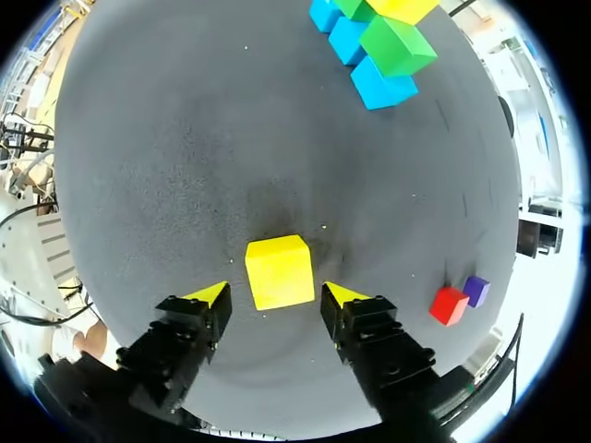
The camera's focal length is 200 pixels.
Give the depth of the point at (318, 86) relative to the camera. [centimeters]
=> Looks like 10.7 cm.
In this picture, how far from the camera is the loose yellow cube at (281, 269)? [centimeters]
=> Maybe 8.6 cm.
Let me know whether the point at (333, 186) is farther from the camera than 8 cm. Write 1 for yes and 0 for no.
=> 1
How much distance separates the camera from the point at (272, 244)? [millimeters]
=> Close to 103 mm.
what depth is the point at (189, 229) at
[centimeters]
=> Roughly 11.1 cm from the viewpoint.
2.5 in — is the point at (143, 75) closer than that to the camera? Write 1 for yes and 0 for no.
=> 0
